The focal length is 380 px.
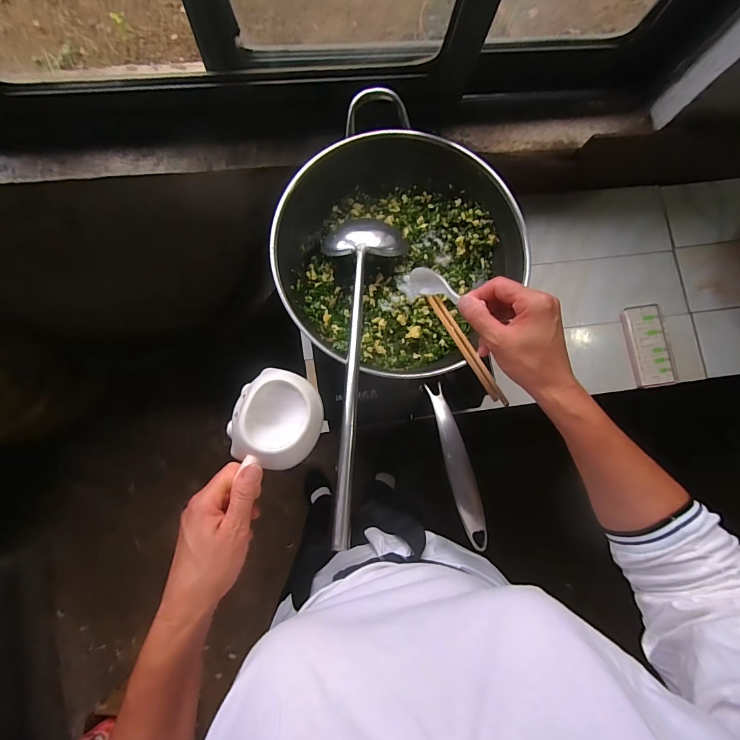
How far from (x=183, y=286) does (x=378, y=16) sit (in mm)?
1563

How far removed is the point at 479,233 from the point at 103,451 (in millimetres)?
1286

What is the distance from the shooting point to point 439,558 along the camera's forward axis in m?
0.45

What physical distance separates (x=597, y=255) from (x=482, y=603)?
0.77m

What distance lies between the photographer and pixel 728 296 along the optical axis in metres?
0.83

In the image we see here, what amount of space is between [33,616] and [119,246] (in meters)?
1.14

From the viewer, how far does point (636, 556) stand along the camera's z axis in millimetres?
341

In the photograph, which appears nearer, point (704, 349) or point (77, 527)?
point (704, 349)

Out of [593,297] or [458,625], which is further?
[593,297]

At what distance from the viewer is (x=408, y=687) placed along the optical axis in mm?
215

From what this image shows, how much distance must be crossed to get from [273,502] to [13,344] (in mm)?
894

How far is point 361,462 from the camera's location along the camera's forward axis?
1.32 meters

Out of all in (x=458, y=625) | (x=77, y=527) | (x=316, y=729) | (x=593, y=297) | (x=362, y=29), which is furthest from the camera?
(x=362, y=29)

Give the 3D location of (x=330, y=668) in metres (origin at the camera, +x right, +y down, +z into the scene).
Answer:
(-0.025, 0.182, 0.228)

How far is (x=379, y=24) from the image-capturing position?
5.380ft

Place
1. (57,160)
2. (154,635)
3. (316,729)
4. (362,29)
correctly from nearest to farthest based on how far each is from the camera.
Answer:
(316,729) < (154,635) < (57,160) < (362,29)

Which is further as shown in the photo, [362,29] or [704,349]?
[362,29]

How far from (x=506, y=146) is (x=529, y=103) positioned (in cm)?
7.8

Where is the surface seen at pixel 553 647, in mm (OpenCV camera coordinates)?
(109, 167, 230)

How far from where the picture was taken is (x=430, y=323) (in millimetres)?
561

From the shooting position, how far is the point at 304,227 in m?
0.56

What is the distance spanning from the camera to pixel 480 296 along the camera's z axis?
0.38m

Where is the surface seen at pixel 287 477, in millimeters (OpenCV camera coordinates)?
(-304, 391, 1370)
